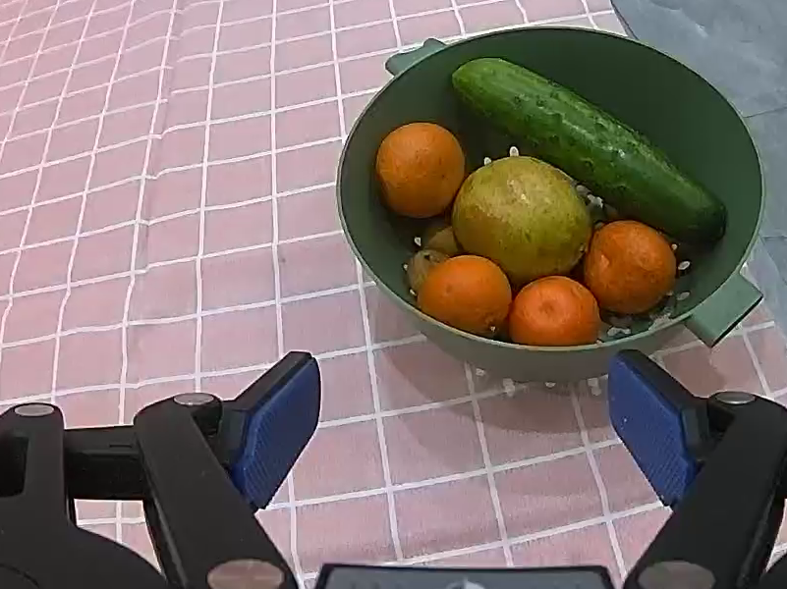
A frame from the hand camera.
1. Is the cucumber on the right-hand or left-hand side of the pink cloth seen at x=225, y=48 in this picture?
right
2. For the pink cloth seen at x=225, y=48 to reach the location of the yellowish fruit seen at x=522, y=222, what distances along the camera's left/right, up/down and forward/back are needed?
right by 0.213 meters, down by 0.126 meters, back by 0.203 meters
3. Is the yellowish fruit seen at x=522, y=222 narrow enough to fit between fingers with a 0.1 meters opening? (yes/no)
yes
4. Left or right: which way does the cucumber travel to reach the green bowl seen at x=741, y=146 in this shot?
right
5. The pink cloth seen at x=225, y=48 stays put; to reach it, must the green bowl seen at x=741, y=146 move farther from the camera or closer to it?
farther
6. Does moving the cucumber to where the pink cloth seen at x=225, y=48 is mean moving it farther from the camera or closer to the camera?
farther
